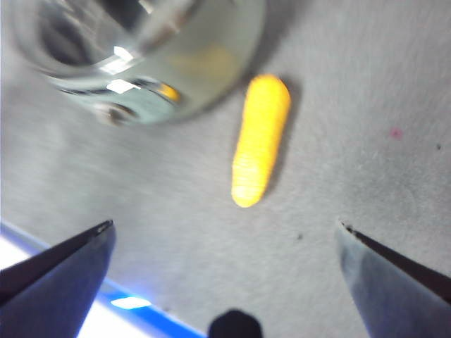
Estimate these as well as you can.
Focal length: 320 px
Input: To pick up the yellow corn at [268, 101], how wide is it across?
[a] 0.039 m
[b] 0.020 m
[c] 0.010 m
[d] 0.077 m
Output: a
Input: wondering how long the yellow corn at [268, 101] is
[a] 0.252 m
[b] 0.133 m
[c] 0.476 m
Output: b
